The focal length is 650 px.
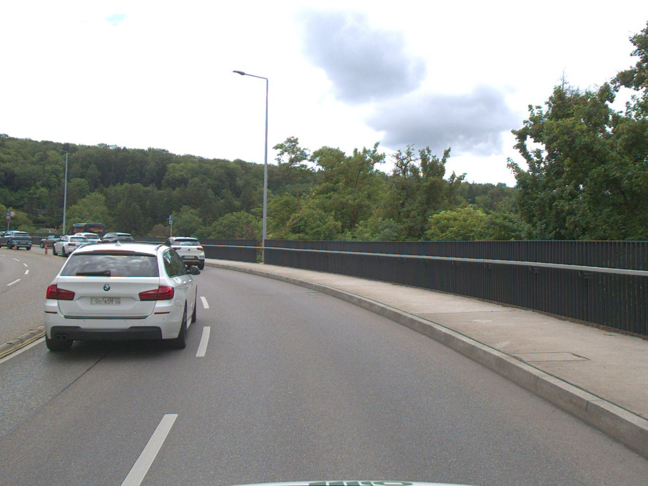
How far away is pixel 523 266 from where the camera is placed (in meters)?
13.3

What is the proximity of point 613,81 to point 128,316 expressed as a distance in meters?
10.5

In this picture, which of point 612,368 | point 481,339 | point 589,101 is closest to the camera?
point 612,368

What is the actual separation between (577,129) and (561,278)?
14.2 feet

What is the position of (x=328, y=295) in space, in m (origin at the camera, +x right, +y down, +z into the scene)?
(0.12, 1.41, 18.53)

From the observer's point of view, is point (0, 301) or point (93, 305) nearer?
point (93, 305)

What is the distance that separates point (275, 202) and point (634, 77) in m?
38.0

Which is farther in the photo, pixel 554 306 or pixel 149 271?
pixel 554 306

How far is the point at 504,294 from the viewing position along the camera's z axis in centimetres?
1410

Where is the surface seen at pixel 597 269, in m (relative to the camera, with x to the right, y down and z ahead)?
(4.33, 0.40, 10.33)

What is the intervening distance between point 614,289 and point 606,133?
19.5 feet

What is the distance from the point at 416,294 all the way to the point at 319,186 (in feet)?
100

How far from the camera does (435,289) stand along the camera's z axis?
17974mm

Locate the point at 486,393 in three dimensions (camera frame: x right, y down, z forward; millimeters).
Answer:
(1633, 1433, 6565)

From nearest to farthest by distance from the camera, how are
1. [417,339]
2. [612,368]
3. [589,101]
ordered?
[612,368]
[417,339]
[589,101]

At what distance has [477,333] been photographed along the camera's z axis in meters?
9.57

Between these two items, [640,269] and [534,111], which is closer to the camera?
[640,269]

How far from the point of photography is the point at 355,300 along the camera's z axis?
1605cm

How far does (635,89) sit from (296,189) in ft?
118

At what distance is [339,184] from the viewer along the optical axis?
1619 inches

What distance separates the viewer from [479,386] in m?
6.92

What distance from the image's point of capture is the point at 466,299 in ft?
49.6

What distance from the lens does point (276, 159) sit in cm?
4843
